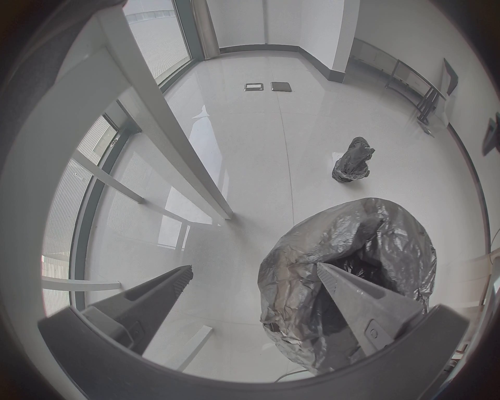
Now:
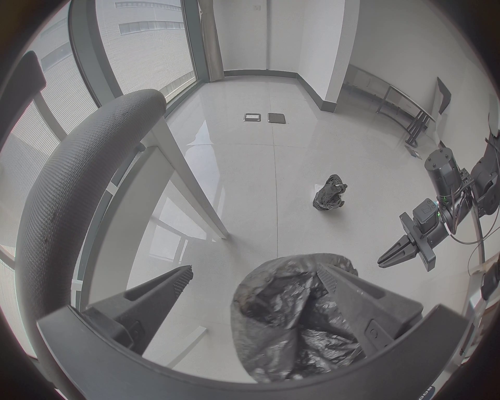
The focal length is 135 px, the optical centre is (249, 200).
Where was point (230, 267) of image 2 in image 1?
[237, 254]
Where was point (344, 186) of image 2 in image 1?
[372, 150]
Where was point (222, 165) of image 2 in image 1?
[223, 136]
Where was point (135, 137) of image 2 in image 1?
moved
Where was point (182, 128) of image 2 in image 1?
[177, 105]
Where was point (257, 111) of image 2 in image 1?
[259, 81]
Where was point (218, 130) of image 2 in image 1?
[217, 102]
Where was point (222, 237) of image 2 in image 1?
[226, 217]
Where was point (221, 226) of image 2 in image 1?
[224, 202]
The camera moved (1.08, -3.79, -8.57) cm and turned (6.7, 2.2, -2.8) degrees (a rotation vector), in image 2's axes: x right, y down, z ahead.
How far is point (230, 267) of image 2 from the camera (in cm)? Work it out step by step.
Same point in image 1: (237, 254)
Lens distortion: too large to triangulate
Depth by eye ≈ 41.4 cm
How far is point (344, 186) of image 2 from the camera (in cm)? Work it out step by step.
Same point in image 1: (372, 150)
Lens distortion: too large to triangulate
Depth by eye ≈ 38.5 cm
